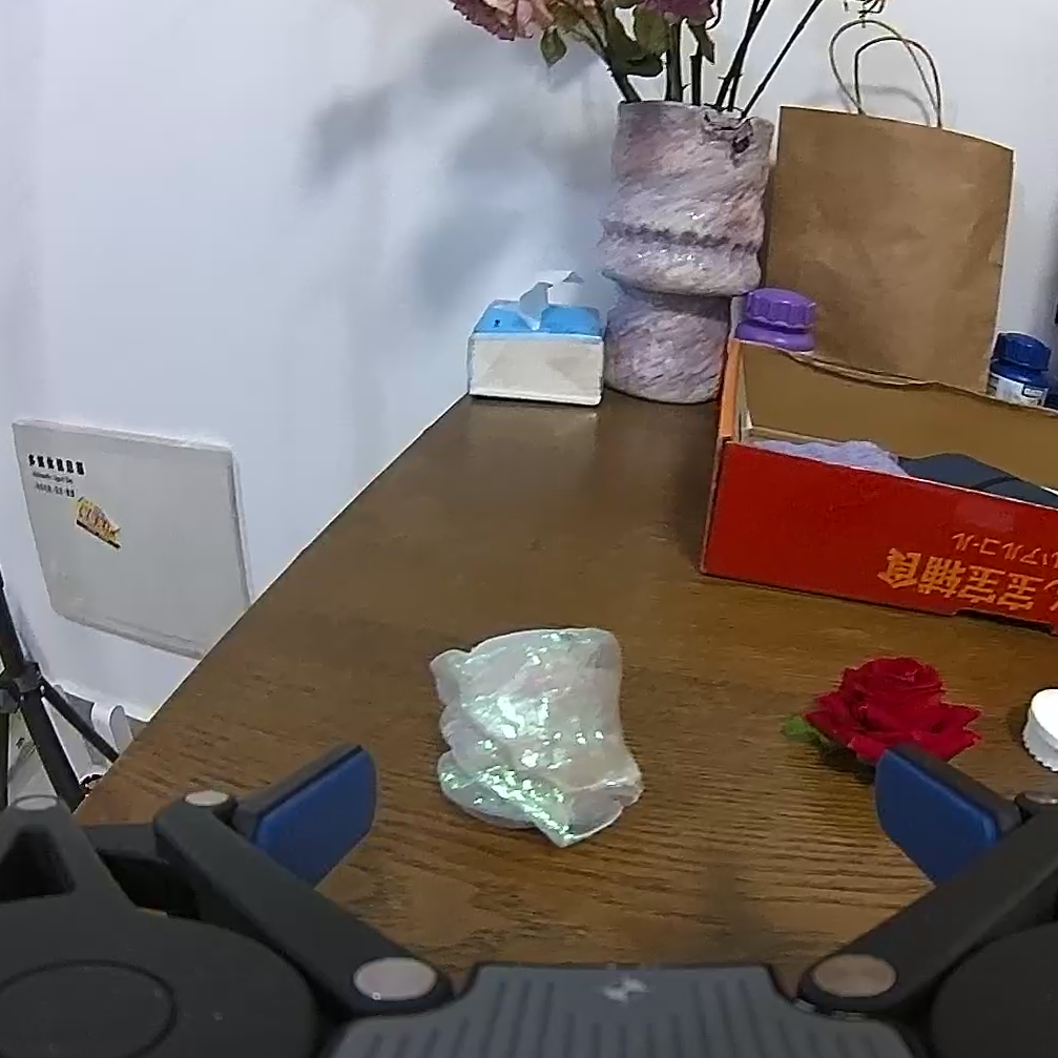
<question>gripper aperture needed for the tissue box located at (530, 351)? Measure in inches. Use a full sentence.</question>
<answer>A grasp on the tissue box located at (530, 351) requires a jaw opening of about 3.9 in.</answer>
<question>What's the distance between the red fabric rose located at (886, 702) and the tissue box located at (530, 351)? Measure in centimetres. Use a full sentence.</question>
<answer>In the real scene, the red fabric rose located at (886, 702) and the tissue box located at (530, 351) are separated by 40.6 cm, point to point.</answer>
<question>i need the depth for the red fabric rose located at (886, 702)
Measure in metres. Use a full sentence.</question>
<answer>In camera coordinates, the red fabric rose located at (886, 702) has a depth of 0.257 m.</answer>
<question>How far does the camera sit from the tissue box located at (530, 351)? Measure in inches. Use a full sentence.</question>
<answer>The tissue box located at (530, 351) appears at a camera distance of 22.4 in.</answer>
